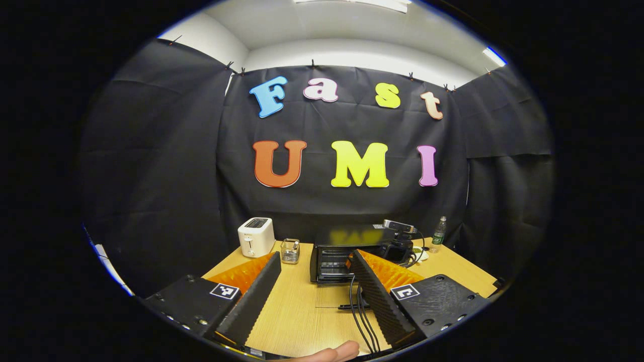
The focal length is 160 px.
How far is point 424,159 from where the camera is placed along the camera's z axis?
84.9 cm

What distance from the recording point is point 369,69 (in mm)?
881

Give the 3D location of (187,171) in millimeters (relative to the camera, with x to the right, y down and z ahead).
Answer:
(-663, -75, 601)

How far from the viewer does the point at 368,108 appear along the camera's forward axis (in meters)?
0.88

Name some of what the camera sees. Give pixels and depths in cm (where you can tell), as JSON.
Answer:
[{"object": "bottle", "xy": [438, 234], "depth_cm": 55.9}, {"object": "white toaster", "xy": [256, 236], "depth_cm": 56.3}, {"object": "small glass holder", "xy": [290, 250]}, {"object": "black electric oven", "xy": [336, 257], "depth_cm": 57.0}]

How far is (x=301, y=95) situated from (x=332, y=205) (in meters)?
0.79

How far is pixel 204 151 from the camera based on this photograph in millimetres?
697

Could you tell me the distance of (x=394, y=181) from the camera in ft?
2.83

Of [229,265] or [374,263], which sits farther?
[229,265]

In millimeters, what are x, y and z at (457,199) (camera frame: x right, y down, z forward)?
(888, 111, 751)

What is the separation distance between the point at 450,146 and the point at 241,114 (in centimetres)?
140.1

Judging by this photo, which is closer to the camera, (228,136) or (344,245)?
(344,245)

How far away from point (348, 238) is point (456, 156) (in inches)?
38.30

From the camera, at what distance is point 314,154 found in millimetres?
856

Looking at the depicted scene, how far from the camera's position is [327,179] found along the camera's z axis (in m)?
0.86

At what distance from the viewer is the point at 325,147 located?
86.5 cm

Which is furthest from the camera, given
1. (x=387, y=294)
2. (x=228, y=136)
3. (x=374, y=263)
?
(x=228, y=136)

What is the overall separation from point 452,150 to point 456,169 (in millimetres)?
158
